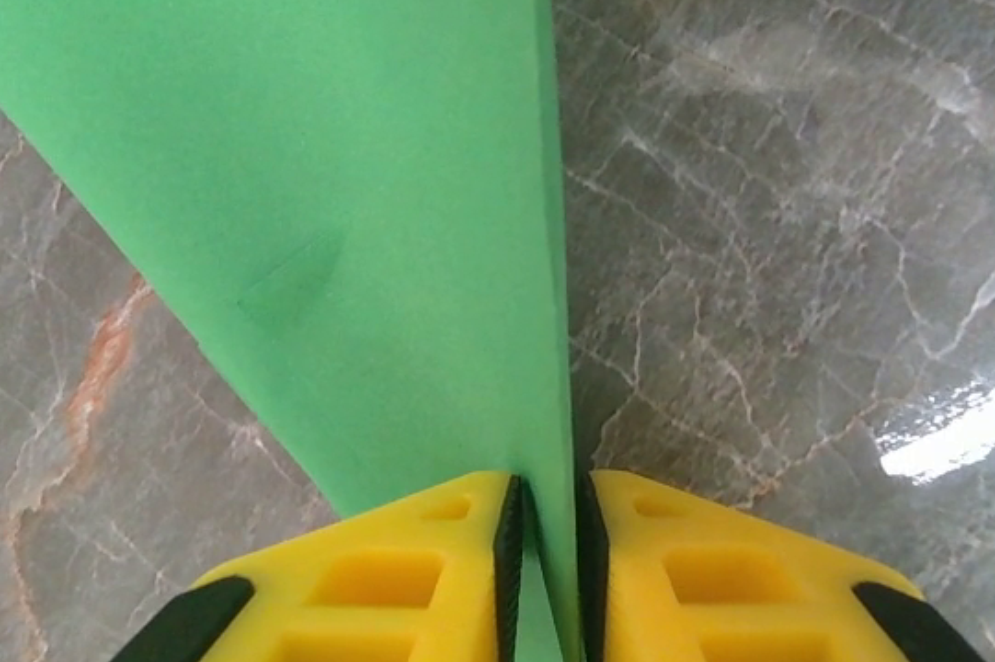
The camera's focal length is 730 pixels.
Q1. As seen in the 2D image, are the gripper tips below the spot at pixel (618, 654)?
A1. No.

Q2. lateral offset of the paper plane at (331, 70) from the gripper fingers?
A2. Looks like 28 mm left.

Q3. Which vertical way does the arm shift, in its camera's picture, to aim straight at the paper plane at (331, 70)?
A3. In the picture, up.

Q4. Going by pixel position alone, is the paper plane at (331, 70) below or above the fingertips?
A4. In the camera image, the paper plane at (331, 70) is above the fingertips.

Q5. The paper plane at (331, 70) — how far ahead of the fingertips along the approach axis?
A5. Still 20 mm.

